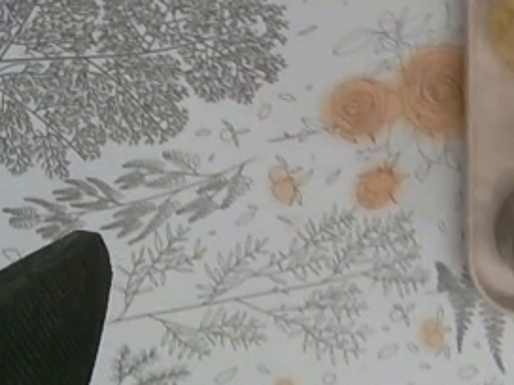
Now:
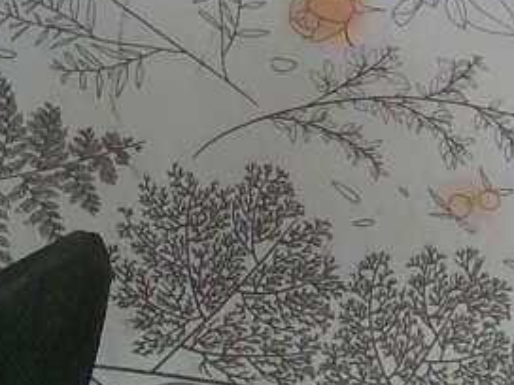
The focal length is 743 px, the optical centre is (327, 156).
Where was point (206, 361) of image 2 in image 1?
[29, 48]
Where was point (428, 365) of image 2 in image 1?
[166, 25]
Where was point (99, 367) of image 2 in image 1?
out of view
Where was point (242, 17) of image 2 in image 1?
out of view
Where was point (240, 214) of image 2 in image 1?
out of view
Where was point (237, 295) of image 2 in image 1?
[36, 7]
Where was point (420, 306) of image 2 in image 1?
out of view
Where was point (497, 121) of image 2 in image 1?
out of view
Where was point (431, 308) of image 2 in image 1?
out of view
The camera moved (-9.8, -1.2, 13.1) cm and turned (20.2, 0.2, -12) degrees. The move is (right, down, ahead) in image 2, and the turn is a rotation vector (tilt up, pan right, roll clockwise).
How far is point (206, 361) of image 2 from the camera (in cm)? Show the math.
Match in image 1: (29, 48)
Lens distortion: small
With the camera's turn undone = (29, 48) rotated by (-20.2, -0.2, 12) degrees = (28, 250)
Disparity in x = 28 - 206 = -178 px
Pixels from centre = 28 - 327 = -299 px
Depth = (focal length · move right - pixels from centre · move ahead) / disparity = (743 · (-9.8) - (-299) · 13.1) / (-178) = (-7281.4 - (-3916.9)) / (-178) = -3364.5 / (-178) = 18.9 cm
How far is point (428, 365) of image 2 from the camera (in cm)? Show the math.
Match in image 1: (166, 25)
Lens distortion: small
With the camera's turn undone = (166, 25) rotated by (-20.2, -0.2, 12) degrees = (168, 257)
Disparity in x = 168 - 428 = -260 px
Pixels from centre = 168 - 327 = -159 px
Depth = (focal length · move right - pixels from centre · move ahead) / disparity = (743 · (-9.8) - (-159) · 13.1) / (-260) = (-7281.4 - (-2082.9)) / (-260) = -5198.5 / (-260) = 20.0 cm
